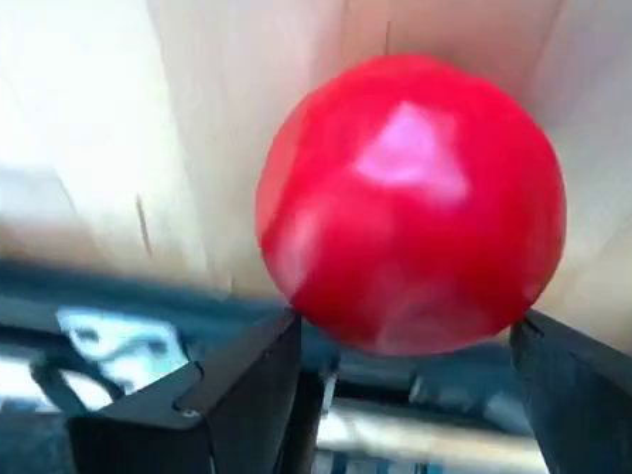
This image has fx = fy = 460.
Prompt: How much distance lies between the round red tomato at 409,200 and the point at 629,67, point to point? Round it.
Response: 7 cm

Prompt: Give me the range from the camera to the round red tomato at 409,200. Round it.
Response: 8 cm

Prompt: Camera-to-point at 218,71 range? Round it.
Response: 13 cm

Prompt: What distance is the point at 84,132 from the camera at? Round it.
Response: 15 cm

